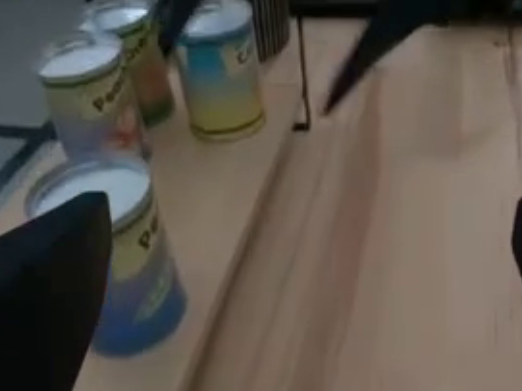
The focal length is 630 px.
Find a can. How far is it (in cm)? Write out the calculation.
Position in the image: (216, 49)
Endpoints: (180, 74), (257, 64)
Size in the image = √((257 - 180)² + (74 - 64)²) = 78 px
Actual size ≈ 6.0 cm
Distance = focal length · actual size / size in the image = 630 · 6.0 / 78 = 48.5 cm
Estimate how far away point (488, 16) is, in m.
0.726
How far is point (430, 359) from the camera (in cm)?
38.1
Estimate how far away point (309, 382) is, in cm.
37.9
